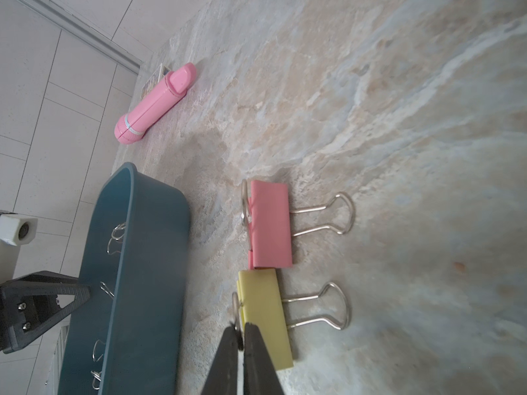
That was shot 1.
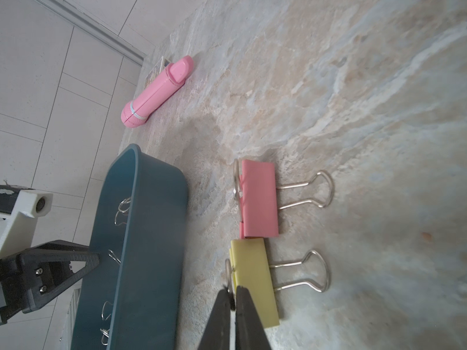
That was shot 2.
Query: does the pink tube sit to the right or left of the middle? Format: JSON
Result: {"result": "left"}
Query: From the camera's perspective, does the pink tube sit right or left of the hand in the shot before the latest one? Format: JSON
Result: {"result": "left"}
